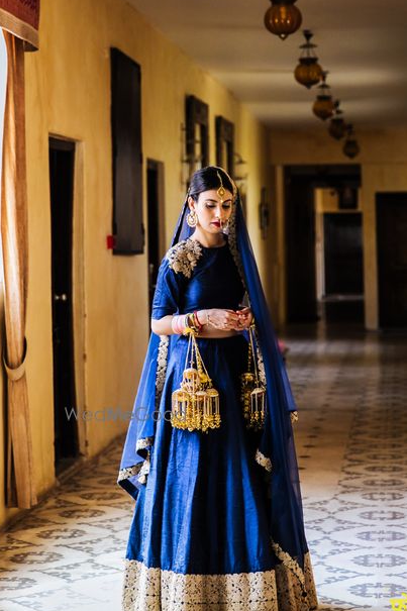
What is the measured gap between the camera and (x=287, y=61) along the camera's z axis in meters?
12.3

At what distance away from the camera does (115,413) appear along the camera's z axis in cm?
869

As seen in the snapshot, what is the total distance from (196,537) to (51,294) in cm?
310

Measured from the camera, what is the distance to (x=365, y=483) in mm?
7085

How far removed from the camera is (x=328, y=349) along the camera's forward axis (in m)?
16.4

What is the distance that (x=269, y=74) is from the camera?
1334 cm

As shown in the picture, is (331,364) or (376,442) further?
(331,364)

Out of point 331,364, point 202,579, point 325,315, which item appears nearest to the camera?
point 202,579

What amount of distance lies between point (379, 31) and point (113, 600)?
729 cm

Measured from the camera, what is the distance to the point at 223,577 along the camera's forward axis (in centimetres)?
429

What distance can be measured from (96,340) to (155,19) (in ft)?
10.7

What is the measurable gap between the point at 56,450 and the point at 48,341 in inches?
38.0

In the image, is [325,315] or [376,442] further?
[325,315]

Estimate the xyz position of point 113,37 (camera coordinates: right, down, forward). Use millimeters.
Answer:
(-685, -2039, 8713)

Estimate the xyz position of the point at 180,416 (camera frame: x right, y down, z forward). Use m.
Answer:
(-0.09, 0.42, 4.33)

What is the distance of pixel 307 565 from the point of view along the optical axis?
4.49 metres

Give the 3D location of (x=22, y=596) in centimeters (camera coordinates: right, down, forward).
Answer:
(-77, 123, 486)

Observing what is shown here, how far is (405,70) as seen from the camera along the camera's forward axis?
13.2 metres

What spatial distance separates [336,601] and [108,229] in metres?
4.35

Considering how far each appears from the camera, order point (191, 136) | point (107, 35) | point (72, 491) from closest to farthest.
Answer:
point (72, 491) < point (107, 35) < point (191, 136)

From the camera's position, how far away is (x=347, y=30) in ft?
34.7

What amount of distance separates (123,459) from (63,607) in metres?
0.68

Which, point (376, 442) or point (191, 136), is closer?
point (376, 442)
